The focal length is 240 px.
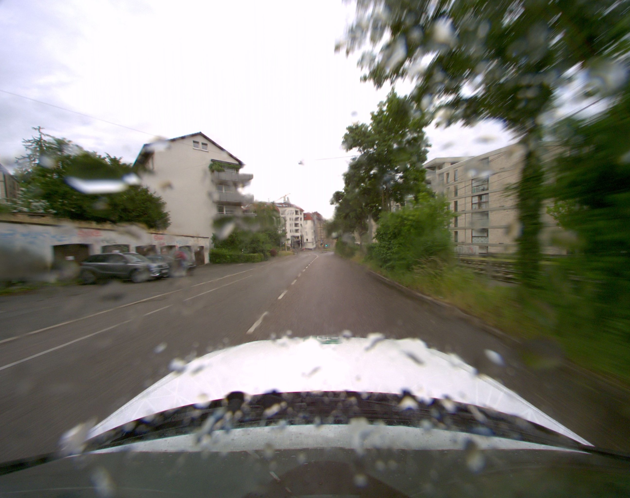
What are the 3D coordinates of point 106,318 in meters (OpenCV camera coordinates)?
(-5.43, 1.78, 6.00)

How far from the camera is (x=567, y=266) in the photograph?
3348 millimetres

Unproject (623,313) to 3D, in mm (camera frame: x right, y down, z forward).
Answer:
(4127, 887, 3204)

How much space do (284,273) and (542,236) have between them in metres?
13.3

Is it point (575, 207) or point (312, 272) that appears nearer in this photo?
point (575, 207)

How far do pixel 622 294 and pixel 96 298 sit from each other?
12696mm

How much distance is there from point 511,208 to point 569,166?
6.83 ft

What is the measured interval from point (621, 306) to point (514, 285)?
179cm

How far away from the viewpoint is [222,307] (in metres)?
6.46

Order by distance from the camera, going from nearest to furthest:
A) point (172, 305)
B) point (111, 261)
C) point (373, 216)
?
point (172, 305) → point (111, 261) → point (373, 216)

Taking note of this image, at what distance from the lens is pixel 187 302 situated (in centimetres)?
760

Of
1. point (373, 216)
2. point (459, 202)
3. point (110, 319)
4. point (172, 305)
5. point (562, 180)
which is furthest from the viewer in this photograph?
point (459, 202)

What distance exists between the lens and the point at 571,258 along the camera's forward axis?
3.41 metres

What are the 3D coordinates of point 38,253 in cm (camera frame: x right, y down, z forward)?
(-1353, 25, 1133)

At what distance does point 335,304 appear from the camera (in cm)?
656

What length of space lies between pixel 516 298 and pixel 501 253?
3.05 feet

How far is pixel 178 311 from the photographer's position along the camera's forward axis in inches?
251

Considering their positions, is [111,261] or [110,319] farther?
[111,261]

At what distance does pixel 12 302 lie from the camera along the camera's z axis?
26.2 feet

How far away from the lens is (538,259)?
4.31 meters

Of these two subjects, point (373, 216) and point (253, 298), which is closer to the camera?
point (253, 298)

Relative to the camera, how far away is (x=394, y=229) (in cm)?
956

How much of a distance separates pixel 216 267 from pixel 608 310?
24.5m
